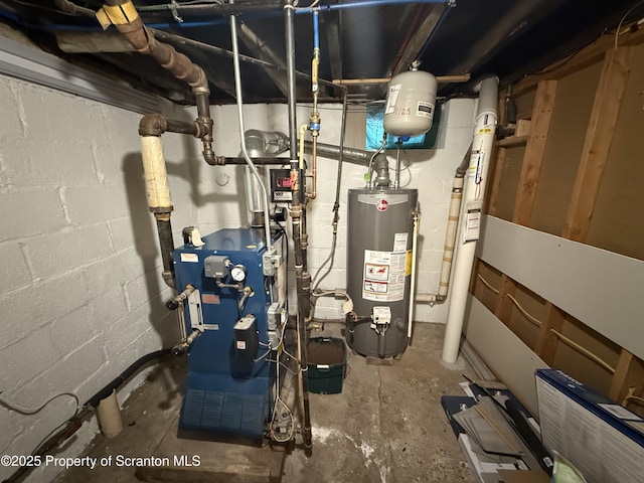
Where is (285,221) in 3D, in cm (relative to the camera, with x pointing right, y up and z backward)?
(-24, 13, -160)

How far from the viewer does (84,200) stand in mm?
1240

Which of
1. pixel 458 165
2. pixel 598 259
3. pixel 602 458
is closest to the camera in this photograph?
pixel 602 458

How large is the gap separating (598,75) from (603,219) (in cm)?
66

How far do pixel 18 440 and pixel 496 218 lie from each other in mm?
2781

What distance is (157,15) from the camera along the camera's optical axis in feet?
3.28

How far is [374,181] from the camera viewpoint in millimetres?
1810

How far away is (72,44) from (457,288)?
2.38 m

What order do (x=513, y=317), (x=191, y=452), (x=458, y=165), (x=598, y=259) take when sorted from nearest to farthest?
(x=598, y=259) → (x=191, y=452) → (x=513, y=317) → (x=458, y=165)

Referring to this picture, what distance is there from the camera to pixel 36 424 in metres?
1.07

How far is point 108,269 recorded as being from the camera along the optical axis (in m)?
1.37

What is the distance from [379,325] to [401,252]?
563 millimetres

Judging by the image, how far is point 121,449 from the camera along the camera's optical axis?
129 centimetres

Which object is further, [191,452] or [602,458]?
[191,452]

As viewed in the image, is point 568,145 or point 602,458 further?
point 568,145

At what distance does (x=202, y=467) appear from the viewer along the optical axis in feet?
3.90

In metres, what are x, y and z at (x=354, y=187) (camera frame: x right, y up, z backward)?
(0.28, 0.46, -2.11)

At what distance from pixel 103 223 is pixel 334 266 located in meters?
1.64

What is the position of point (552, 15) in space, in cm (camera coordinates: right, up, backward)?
(106, 103, -114)

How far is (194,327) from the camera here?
1.30 m

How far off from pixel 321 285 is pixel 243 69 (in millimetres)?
1770

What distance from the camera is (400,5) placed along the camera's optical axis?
1.09m
